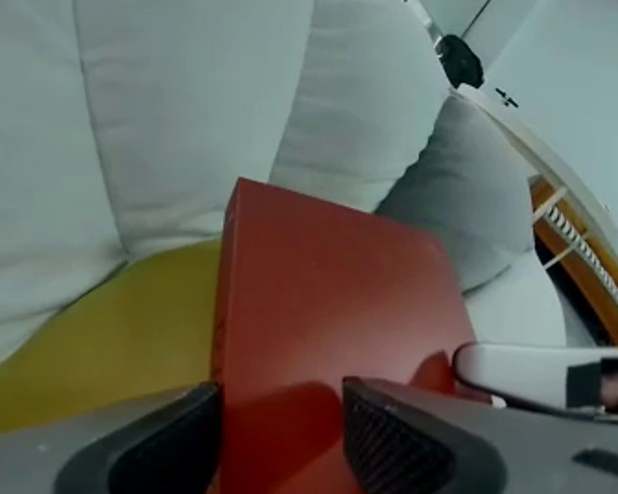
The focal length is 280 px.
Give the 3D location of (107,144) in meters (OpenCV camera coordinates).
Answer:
(-0.133, -0.070, 0.151)

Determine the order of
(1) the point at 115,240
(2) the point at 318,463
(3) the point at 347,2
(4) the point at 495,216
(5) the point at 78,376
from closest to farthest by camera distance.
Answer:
(2) the point at 318,463 < (5) the point at 78,376 < (1) the point at 115,240 < (3) the point at 347,2 < (4) the point at 495,216

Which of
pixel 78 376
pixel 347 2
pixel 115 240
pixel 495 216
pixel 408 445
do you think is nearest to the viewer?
pixel 408 445

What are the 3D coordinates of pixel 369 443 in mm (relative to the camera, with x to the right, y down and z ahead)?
(21, 62, 78)

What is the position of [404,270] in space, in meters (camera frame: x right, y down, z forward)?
(0.049, 0.012, 0.141)

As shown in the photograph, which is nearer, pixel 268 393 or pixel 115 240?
pixel 268 393

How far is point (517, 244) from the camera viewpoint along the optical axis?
0.358 meters

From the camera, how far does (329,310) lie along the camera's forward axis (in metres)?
0.116

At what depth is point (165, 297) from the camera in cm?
17.1

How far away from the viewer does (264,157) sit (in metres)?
0.248

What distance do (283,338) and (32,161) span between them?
0.171 meters

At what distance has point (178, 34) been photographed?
153 mm

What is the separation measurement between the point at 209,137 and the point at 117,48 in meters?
0.092

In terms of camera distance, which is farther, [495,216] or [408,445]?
[495,216]

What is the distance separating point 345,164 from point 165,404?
261 mm

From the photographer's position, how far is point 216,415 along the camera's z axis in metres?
0.082

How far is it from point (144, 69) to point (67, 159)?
8.0 cm

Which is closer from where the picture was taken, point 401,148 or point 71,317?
point 71,317

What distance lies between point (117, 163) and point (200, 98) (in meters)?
0.077

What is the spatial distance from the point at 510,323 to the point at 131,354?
16.00 inches

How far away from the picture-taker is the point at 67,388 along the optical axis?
10.4 centimetres

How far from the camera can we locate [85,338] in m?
0.128

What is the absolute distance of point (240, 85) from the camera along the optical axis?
0.200m
